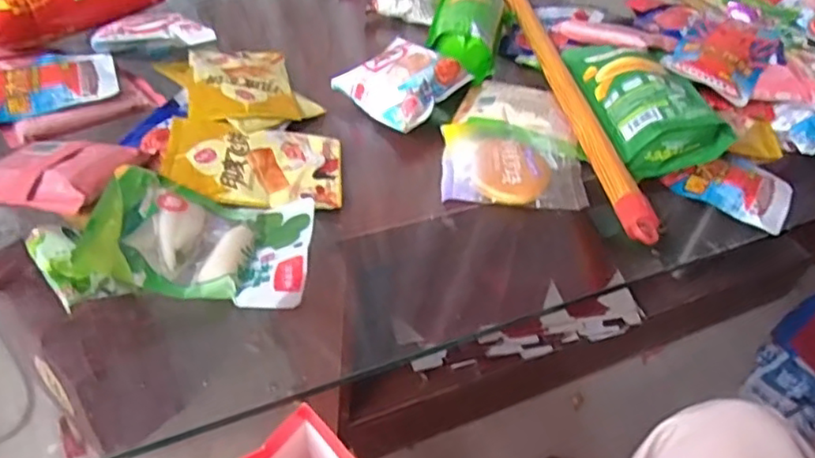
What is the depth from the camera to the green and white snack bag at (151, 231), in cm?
46.7
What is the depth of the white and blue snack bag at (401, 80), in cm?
66.3
